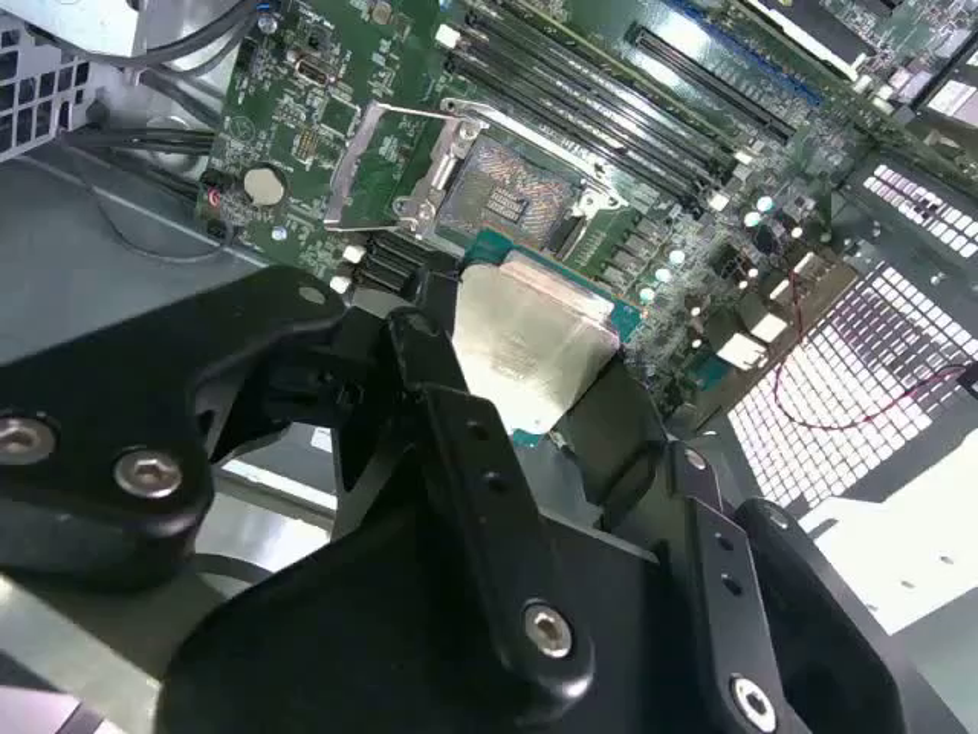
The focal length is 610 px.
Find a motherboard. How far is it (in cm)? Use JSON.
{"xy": [660, 152], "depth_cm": 29.6}
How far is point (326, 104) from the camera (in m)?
0.29
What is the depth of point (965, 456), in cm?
21.4
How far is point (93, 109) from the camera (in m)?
0.30
